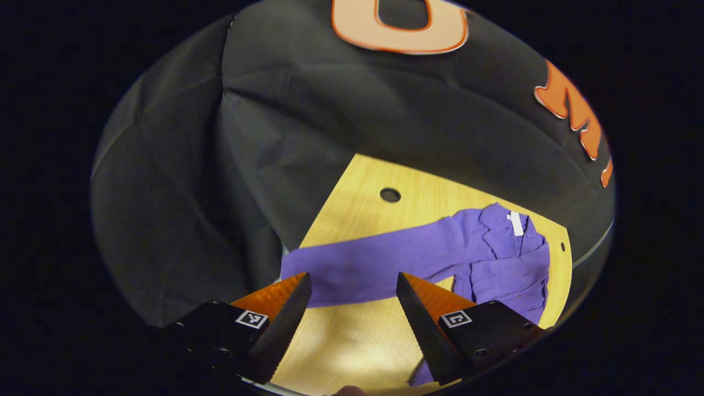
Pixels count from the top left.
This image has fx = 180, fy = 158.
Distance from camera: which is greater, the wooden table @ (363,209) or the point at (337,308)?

the wooden table @ (363,209)

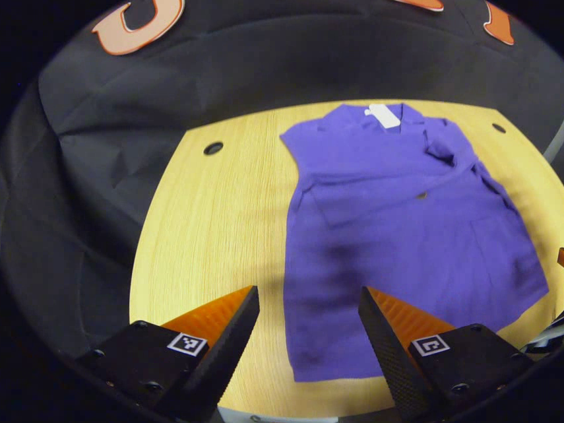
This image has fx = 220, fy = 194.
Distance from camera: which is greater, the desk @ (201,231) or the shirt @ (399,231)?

the desk

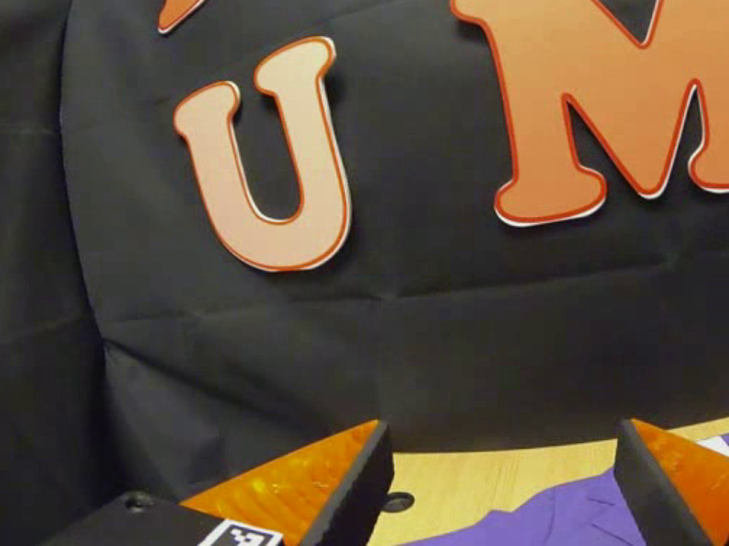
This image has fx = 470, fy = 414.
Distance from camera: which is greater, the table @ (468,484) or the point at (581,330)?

the table @ (468,484)

